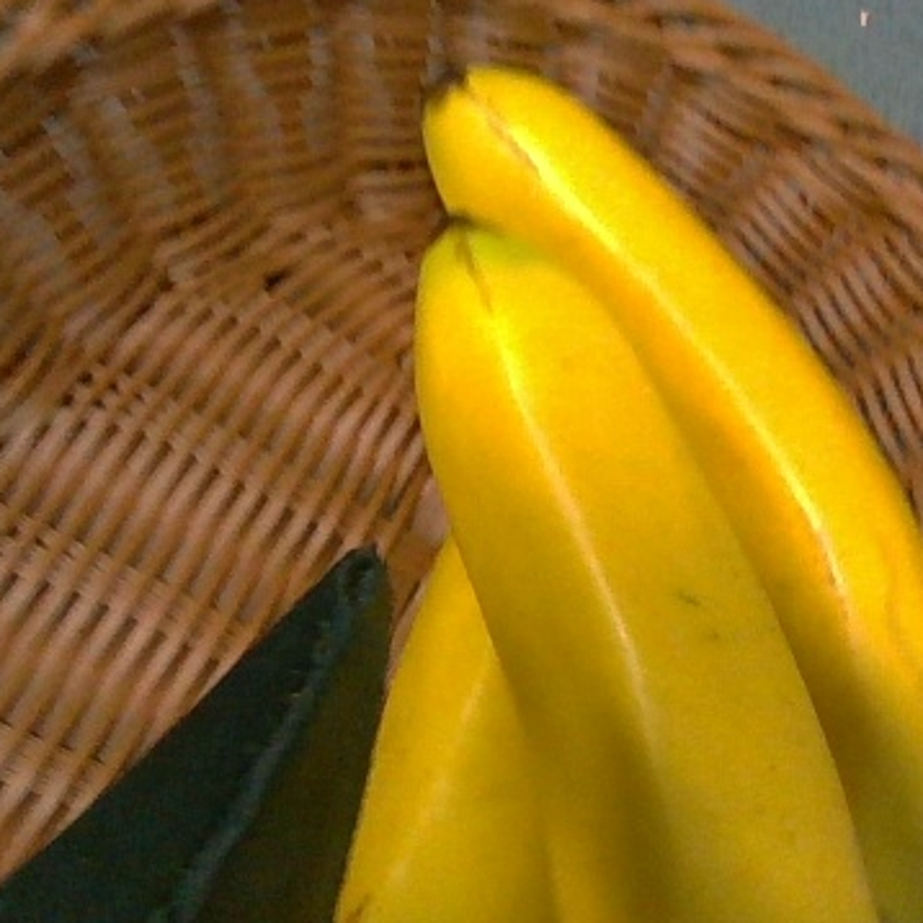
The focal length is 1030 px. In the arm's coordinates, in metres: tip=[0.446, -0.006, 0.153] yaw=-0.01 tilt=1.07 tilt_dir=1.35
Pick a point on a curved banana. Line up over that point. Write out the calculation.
Curved banana: pixel (447, 867)
Where the gripper would land: (446, 689)
Gap right in the picture ≈ 0.002 m
Gap up in the picture ≈ -0.025 m
Picture right, in the arm's axes = (cos(yaw), sin(yaw)) = (cos(-0.01), sin(-0.01)) = (1.000, -0.010)
Picture up, in the arm's axes = (-sin(yaw), cos(yaw)) = (0.010, 1.000)
Move = gap right · picture right + gap up · picture up = 0.002 · (1.000, -0.010) + (-0.025) · (0.010, 1.000) = (0.002, -0.025) m
New position = tip + move = (0.446, -0.006) + (0.002, -0.025) = (0.448, -0.031) m
Distance to move = √(0.002² + (-0.025)²) = 0.025 m
Lined up to begin with (within 0.02 m)? 0.025 ≥ 0.02, so no
